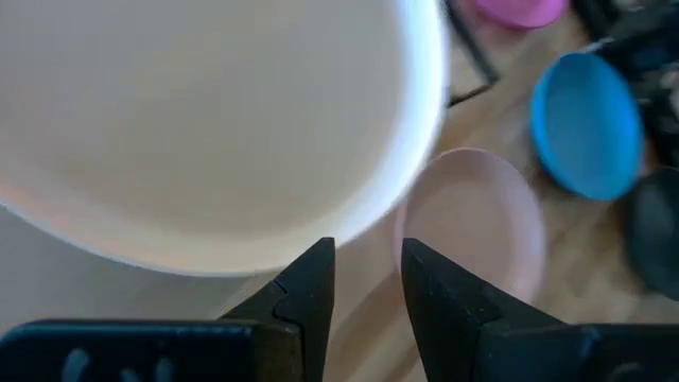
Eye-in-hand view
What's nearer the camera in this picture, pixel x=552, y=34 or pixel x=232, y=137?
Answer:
Pixel x=232, y=137.
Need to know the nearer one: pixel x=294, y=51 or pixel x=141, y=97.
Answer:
Pixel x=141, y=97.
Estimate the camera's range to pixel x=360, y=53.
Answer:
16.0 cm.
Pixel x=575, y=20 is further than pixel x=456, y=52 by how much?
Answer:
10.2 cm.
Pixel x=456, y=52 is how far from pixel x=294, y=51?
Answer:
32.8 cm.
